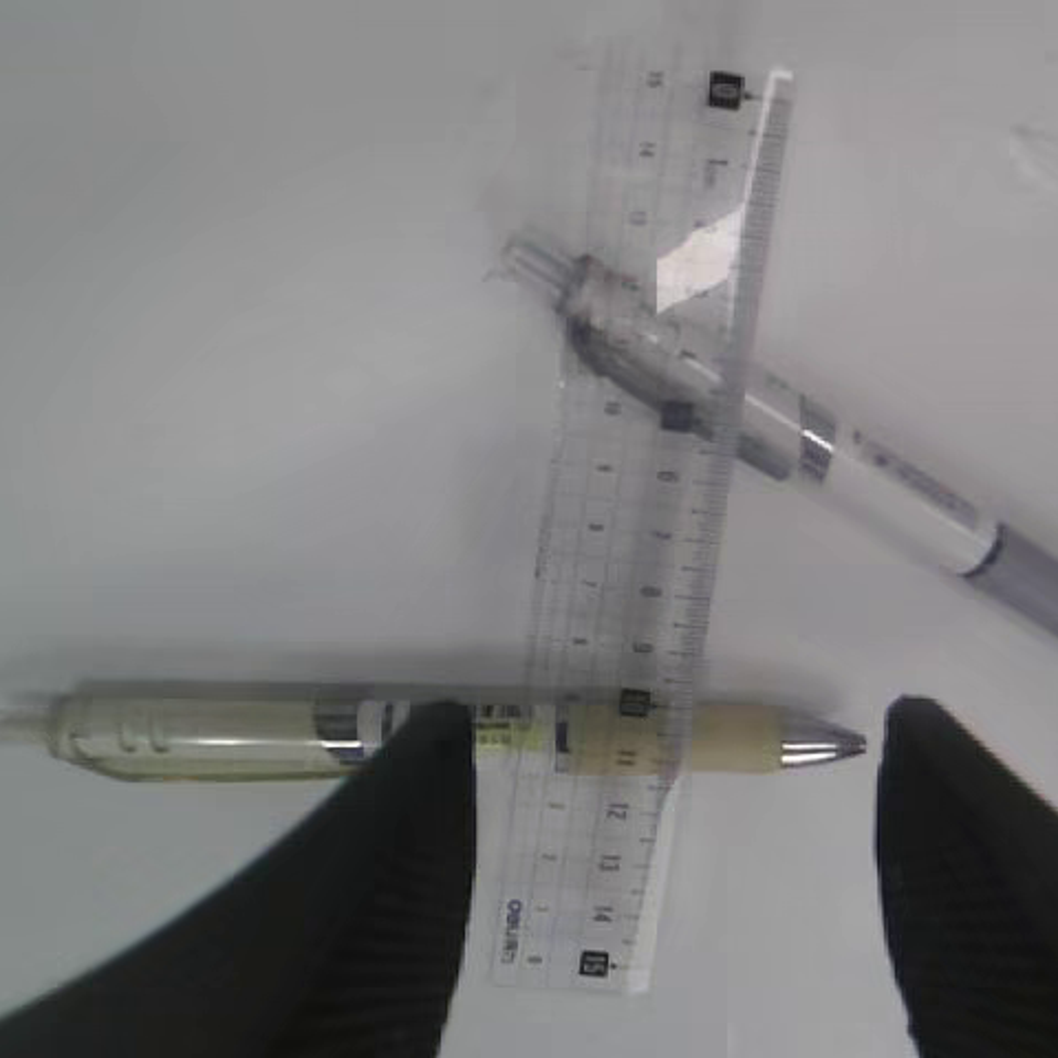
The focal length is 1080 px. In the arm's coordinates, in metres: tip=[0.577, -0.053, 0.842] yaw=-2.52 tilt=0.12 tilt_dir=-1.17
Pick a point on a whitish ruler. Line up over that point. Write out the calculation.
Whitish ruler: at (646, 532)
Spot straight below the gripper: (663, 585)
Offset right in the picture ≈ -0.003 m
Offset up in the picture ≈ 0.010 m
Picture right, in the arm's axes = (cos(yaw), sin(yaw)) = (cos(-2.52), sin(-2.52)) = (-0.813, -0.582)
Picture up, in the arm's axes = (-sin(yaw), cos(yaw)) = (0.582, -0.813)
Move = offset right × picture right + offset up × picture up = -0.003 × (-0.813, -0.582) + 0.010 × (0.582, -0.813) = (0.008, -0.006) m
Goal = tip + move = (0.577, -0.053) + (0.008, -0.006) = (0.585, -0.059) m
Distance to move = √(0.008² + (-0.006)²) = 0.010 m
Lined up before moving (within 0.02 m)? 0.010 < 0.02, so yes
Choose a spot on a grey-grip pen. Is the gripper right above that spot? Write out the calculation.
Grey-grip pen: at (900, 497)
Spot straight below the gripper: (663, 585)
Offset right in the picture ≈ 0.039 m
Offset up in the picture ≈ 0.016 m
Picture right, in the arm's axes = (cos(yaw), sin(yaw)) = (cos(-2.52), sin(-2.52)) = (-0.813, -0.582)
Picture up, in the arm's axes = (-sin(yaw), cos(yaw)) = (0.582, -0.813)
Move = offset right × picture right + offset up × picture up = 0.039 × (-0.813, -0.582) + 0.016 × (0.582, -0.813) = (-0.022, -0.036) m
Goal = tip + move = (0.577, -0.053) + (-0.022, -0.036) = (0.555, -0.089) m
Distance to move = √((-0.022)² + (-0.036)²) = 0.042 m
Lined up (within 0.02 m)? 0.042 ≥ 0.02, so no
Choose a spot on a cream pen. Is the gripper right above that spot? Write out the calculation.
Cream pen: at (219, 724)
Spot straight below the gripper: (663, 585)
Offset right in the picture ≈ -0.074 m
Offset up in the picture ≈ -0.022 m
Picture right, in the arm's axes = (cos(yaw), sin(yaw)) = (cos(-2.52), sin(-2.52)) = (-0.813, -0.582)
Picture up, in the arm's axes = (-sin(yaw), cos(yaw)) = (0.582, -0.813)
Move = offset right × picture right + offset up × picture up = -0.074 × (-0.813, -0.582) + (-0.022) × (0.582, -0.813) = (0.047, 0.061) m
Goal = tip + move = (0.577, -0.053) + (0.047, 0.061) = (0.624, 0.008) m
Distance to move = √(0.047² + 0.061²) = 0.077 m
Lined up (within 0.02 m)? 0.077 ≥ 0.02, so no
